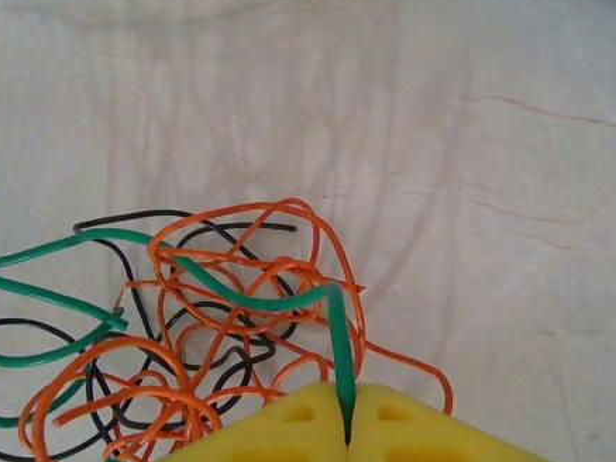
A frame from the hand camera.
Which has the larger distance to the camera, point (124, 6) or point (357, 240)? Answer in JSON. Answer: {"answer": "point (124, 6)"}
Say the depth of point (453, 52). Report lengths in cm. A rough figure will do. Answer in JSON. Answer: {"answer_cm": 17}
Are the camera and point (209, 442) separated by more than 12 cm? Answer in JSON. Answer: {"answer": false}
